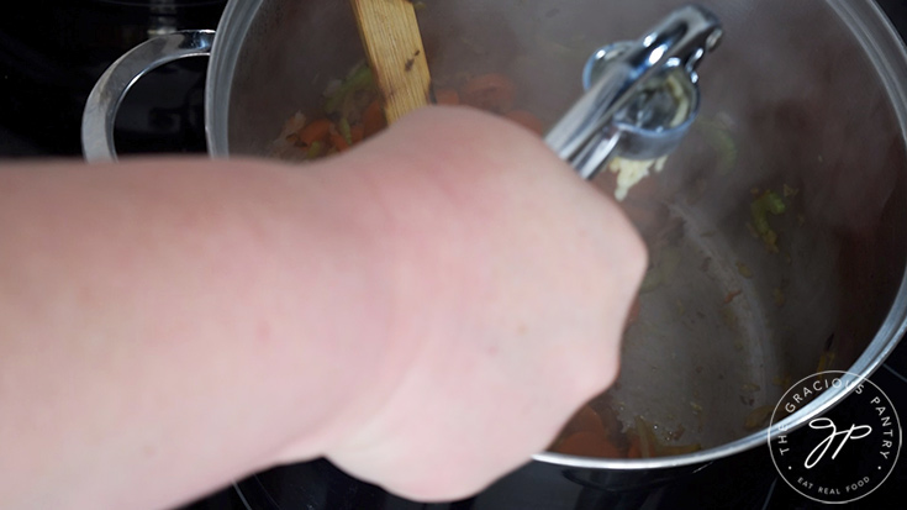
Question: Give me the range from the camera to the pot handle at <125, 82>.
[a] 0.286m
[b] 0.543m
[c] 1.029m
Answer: [b]

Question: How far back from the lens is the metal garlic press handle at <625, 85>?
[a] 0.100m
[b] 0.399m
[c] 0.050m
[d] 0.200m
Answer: [b]

